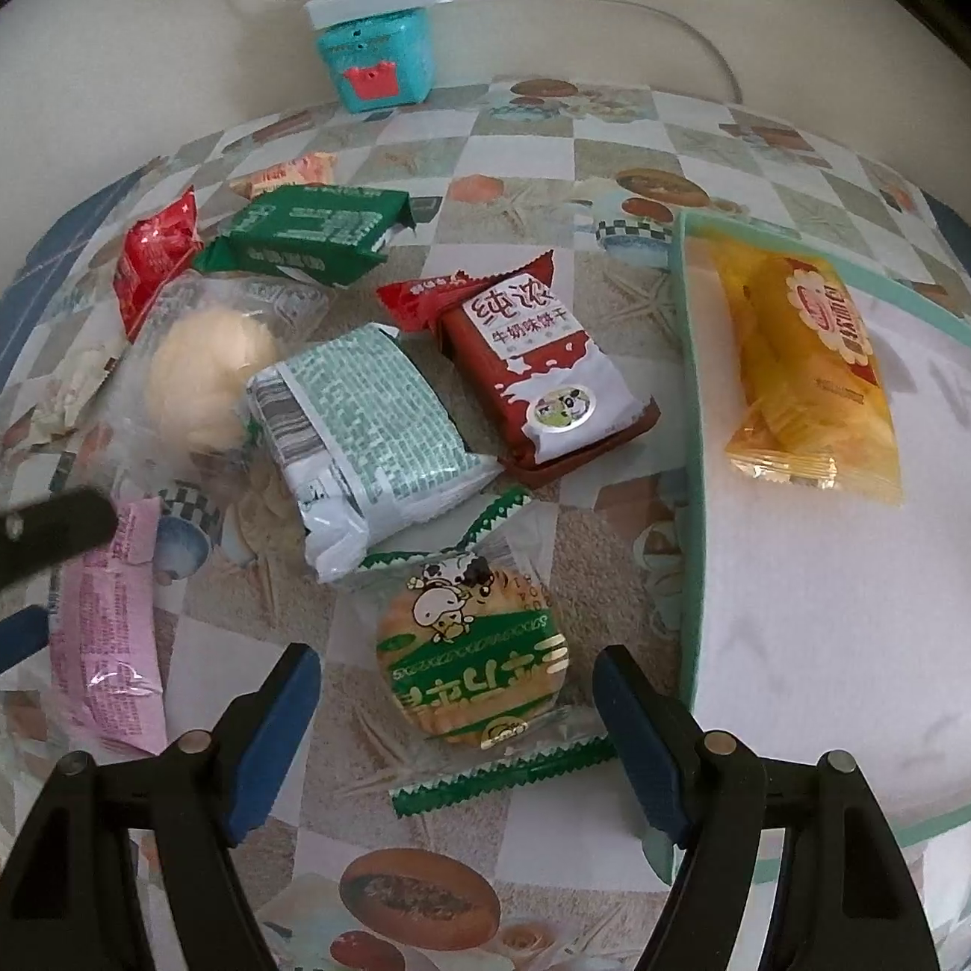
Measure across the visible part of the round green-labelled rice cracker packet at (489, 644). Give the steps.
True size ≈ 4.6 cm
Endpoints: (382, 675), (557, 626)
Apparent size = sqrt((557 - 382)^2 + (675 - 626)^2) = 182 px
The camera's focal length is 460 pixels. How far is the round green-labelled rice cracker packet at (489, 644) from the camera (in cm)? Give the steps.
Depth = focal length * true size / apparent size = 460 * 4.6 / 182 = 11.6 cm
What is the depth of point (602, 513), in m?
0.141
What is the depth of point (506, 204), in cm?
18.9
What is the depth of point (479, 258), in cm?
18.0
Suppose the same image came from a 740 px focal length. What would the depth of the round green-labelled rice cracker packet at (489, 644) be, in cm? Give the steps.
Depth = focal length * true size / apparent size = 740 * 4.6 / 182 = 18.7 cm
